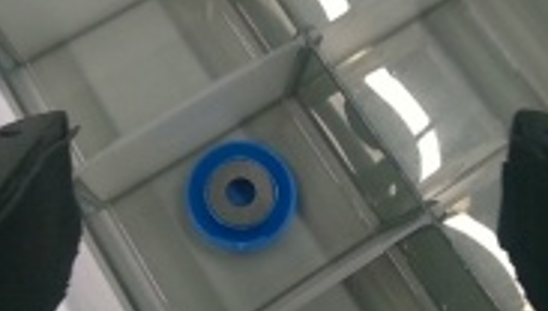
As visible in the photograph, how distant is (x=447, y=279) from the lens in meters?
0.158

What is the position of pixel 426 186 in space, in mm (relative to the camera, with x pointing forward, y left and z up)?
(187, -43, -9)

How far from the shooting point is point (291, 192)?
17.6 cm

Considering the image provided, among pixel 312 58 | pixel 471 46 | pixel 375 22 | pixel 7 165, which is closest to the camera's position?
pixel 7 165

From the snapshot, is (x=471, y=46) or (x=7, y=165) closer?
(x=7, y=165)

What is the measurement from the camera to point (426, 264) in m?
0.165

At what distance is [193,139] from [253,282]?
1.65 inches

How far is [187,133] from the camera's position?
16.2 cm

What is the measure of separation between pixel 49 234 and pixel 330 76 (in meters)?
0.083

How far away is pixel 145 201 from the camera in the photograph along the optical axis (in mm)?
178

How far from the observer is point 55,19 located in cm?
17.1

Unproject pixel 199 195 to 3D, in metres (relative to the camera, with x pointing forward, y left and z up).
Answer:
(0.175, 0.020, -0.011)

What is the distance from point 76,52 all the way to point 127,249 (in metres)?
0.060

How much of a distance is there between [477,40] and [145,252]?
115mm

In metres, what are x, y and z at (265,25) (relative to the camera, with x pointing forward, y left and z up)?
(0.178, 0.003, 0.036)

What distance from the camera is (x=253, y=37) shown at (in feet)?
0.621

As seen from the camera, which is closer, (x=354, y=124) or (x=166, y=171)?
(x=354, y=124)

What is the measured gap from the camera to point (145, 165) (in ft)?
0.544

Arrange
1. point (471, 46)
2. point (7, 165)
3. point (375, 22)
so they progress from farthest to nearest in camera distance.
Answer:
point (471, 46) > point (375, 22) > point (7, 165)

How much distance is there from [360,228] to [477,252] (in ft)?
0.106

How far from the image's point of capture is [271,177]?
0.177 m
